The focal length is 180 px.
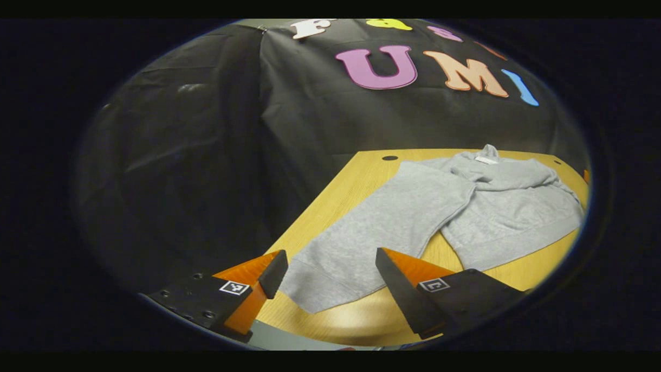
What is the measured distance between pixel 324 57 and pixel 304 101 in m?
0.24

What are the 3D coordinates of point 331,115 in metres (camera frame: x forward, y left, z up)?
(0.675, -0.005, 0.339)

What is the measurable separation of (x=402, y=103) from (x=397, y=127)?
11.9 centimetres

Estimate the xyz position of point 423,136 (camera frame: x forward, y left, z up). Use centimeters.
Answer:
(61.7, -38.6, 23.3)

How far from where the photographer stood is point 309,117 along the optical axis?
0.69 meters

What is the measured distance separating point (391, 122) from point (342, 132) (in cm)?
21.4

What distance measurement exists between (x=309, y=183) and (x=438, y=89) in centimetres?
77.8

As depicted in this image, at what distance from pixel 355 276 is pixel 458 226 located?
16.3cm

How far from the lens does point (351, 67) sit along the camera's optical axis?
529 millimetres

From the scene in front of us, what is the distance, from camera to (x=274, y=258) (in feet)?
0.39

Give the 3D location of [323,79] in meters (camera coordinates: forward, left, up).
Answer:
(0.590, 0.031, 0.501)

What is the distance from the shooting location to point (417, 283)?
0.07m

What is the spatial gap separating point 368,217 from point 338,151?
54.1 cm

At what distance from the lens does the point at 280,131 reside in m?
0.72

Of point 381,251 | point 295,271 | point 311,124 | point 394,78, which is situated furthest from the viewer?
point 311,124

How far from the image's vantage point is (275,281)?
0.341 ft

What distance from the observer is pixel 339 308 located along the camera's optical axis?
13.8 cm

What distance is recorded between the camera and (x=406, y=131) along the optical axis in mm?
630

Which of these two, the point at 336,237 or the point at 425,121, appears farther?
the point at 425,121

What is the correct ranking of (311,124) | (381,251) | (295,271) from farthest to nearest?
(311,124) > (295,271) > (381,251)

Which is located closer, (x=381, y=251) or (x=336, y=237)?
(x=381, y=251)

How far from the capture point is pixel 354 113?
65.4 centimetres

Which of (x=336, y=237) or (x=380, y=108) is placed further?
(x=380, y=108)
